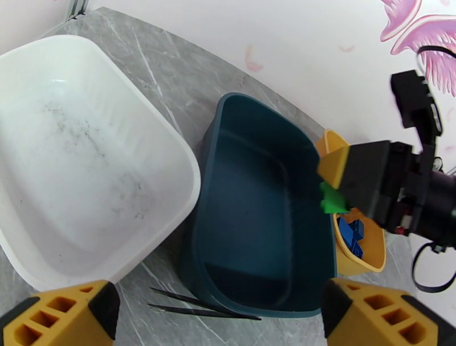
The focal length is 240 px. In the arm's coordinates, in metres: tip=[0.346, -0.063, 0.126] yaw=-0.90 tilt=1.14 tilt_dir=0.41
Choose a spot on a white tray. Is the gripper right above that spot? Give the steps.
White tray: pixel (100, 177)
Where the gripper would land: (152, 304)
Error right in the picture ≈ -0.066 m
Error up in the picture ≈ 0.105 m
Picture right, in the arm's axes = (cos(yaw), sin(yaw)) = (cos(-0.90), sin(-0.90)) = (0.622, -0.783)
Picture up, in the arm's axes = (-sin(yaw), cos(yaw)) = (0.783, 0.622)
Move = error right × picture right + error up × picture up = -0.066 × (0.622, -0.783) + 0.105 × (0.783, 0.622) = (0.041, 0.117) m
Goal = tip + move = (0.346, -0.063) + (0.041, 0.117) = (0.387, 0.054) m
Length of the move = √(0.041² + 0.117²) = 0.124 m
Lined up (within 0.02 m)? 0.124 ≥ 0.02, so no
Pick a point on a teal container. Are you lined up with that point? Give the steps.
Teal container: pixel (259, 257)
Where the gripper would land: (152, 304)
Error right in the picture ≈ 0.113 m
Error up in the picture ≈ 0.059 m
Picture right, in the arm's axes = (cos(yaw), sin(yaw)) = (cos(-0.90), sin(-0.90)) = (0.622, -0.783)
Picture up, in the arm's axes = (-sin(yaw), cos(yaw)) = (0.783, 0.622)
Move = error right × picture right + error up × picture up = 0.113 × (0.622, -0.783) + 0.059 × (0.783, 0.622) = (0.116, -0.052) m
Goal = tip + move = (0.346, -0.063) + (0.116, -0.052) = (0.462, -0.115) m
Length of the move = √(0.116² + (-0.052)²) = 0.127 m
Lined up (within 0.02 m)? 0.127 ≥ 0.02, so no
